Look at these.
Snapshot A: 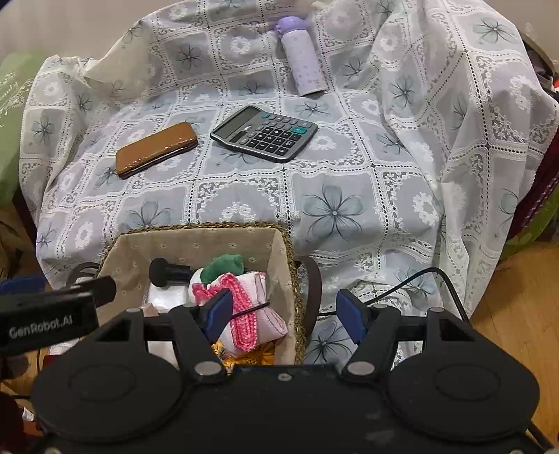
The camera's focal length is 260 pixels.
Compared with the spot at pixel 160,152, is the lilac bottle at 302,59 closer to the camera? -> Nope
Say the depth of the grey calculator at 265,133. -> Around 0.394 meters.
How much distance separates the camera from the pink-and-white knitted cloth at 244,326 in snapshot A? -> About 0.204 meters from the camera.
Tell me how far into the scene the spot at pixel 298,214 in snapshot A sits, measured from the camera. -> Approximately 0.310 meters.
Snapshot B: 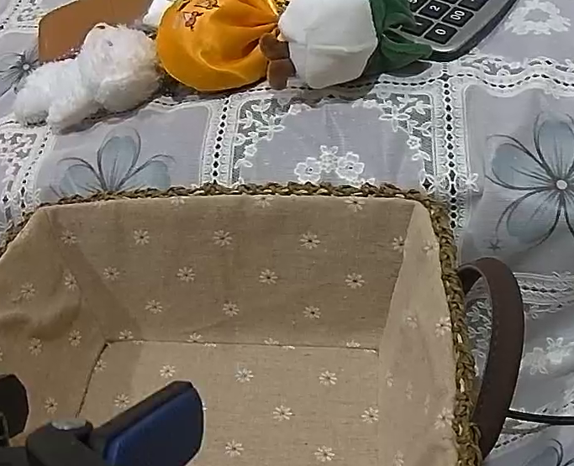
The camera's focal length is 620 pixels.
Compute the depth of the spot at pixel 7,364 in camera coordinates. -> Around 0.299 meters.
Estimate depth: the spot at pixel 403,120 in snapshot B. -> I'd say 0.319 meters.
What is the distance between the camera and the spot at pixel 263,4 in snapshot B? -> The depth is 0.361 meters.
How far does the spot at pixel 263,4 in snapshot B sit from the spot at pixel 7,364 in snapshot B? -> About 0.248 meters apart.
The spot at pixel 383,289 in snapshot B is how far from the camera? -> Maybe 0.332 meters.
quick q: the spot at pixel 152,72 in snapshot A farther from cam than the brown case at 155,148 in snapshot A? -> Yep
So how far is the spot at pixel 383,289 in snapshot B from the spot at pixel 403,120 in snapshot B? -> I get 0.090 meters.
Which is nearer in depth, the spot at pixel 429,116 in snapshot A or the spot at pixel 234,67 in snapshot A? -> The spot at pixel 429,116 in snapshot A, by the look of it.
